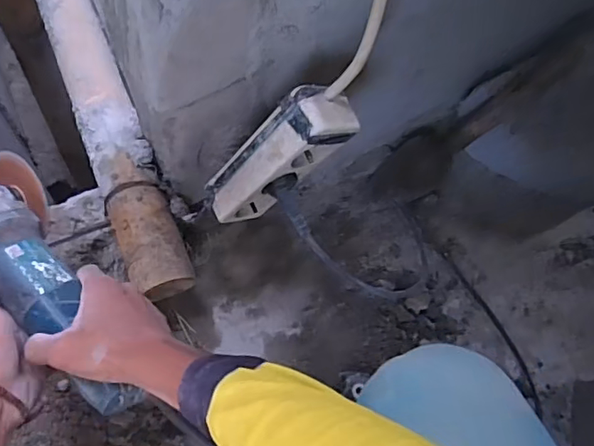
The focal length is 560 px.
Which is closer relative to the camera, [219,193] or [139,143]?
[219,193]

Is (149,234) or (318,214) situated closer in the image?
(149,234)

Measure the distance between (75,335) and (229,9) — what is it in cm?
29.3

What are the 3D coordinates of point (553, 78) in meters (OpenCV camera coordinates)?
(0.342, -0.195, 0.806)

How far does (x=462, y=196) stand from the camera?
2.731 feet

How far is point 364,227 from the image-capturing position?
79.1 centimetres

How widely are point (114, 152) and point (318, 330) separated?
0.34 meters

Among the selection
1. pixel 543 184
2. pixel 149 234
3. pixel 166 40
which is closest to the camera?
pixel 166 40

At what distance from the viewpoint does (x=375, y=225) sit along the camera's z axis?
2.599 feet

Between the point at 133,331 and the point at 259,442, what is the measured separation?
0.14 metres

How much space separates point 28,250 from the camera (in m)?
0.47

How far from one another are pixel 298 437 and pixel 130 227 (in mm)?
370

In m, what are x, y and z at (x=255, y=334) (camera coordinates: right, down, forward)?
(-0.057, 0.146, 0.722)

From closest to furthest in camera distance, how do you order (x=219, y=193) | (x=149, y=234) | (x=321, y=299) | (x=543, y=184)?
(x=219, y=193)
(x=149, y=234)
(x=321, y=299)
(x=543, y=184)

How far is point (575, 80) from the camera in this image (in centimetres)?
80.3

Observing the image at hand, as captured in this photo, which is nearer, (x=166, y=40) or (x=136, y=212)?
(x=166, y=40)

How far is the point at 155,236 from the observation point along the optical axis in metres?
0.62

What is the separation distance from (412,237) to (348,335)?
17.1 centimetres

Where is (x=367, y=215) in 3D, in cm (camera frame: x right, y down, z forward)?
(9.4, -1.0, 79.8)

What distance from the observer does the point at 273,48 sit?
1.766ft

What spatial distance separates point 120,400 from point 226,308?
0.30 metres

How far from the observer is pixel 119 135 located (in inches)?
26.18

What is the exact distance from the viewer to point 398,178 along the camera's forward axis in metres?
0.81
